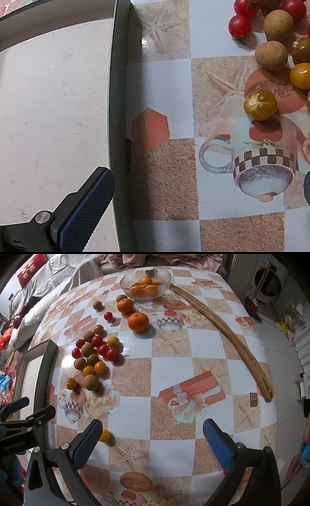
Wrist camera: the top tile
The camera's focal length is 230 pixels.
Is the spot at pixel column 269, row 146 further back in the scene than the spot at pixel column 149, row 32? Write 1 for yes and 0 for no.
0
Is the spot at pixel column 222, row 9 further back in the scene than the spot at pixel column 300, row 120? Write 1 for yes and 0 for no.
1
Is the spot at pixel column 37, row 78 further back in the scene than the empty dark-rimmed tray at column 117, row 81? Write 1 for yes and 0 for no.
1
